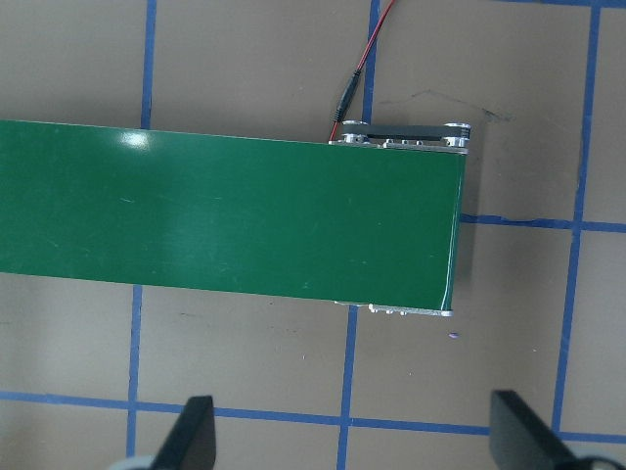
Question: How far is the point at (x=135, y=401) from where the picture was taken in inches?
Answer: Around 20.6 inches.

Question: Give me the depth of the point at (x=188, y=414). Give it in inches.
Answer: Around 5.1 inches.

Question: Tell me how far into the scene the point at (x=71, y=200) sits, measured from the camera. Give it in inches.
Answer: Around 17.2 inches.

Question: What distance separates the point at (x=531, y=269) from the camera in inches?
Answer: Around 19.8 inches.

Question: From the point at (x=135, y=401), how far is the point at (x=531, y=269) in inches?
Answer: Around 18.7 inches.

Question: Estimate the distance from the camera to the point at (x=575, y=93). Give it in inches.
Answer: Around 19.2 inches.

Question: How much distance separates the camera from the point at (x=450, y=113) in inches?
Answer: Around 19.4 inches.

